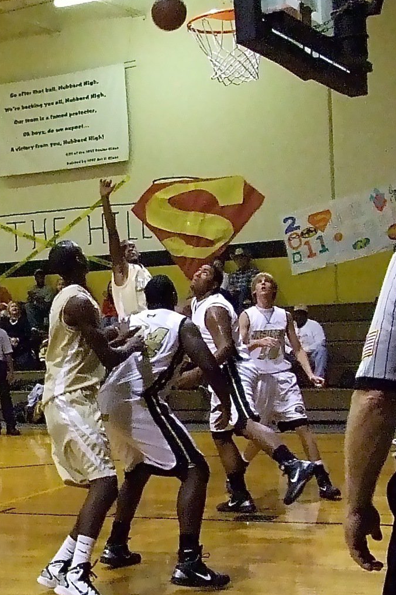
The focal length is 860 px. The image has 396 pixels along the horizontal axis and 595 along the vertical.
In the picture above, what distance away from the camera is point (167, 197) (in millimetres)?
14527

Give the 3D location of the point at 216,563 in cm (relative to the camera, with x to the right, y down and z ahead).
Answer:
(10, 150, 486)

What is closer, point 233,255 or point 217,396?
point 217,396

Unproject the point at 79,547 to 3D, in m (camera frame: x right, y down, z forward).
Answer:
(-0.57, 1.21, 4.14)

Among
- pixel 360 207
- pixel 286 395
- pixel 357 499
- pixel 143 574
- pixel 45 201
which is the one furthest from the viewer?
pixel 45 201

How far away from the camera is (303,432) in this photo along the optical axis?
659cm

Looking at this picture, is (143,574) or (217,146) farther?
(217,146)

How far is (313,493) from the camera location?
6673 millimetres

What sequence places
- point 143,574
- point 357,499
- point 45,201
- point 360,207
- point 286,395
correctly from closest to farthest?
point 357,499 → point 143,574 → point 286,395 → point 360,207 → point 45,201

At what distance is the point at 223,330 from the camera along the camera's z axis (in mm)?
5821

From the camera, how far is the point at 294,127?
13687 millimetres

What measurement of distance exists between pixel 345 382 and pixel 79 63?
771 cm

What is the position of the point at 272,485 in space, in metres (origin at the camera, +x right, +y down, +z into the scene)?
(0.62, 1.56, 7.13)

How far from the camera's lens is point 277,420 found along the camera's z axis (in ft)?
22.4

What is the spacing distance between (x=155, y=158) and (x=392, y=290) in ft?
43.0

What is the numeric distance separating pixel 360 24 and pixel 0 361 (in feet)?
29.8

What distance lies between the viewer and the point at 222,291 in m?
11.1

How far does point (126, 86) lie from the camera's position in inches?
587

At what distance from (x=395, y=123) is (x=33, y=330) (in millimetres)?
6464

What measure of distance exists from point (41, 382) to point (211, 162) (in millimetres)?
4548

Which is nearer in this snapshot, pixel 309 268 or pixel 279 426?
pixel 279 426

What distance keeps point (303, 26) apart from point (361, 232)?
382 inches

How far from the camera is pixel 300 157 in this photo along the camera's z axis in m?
13.6
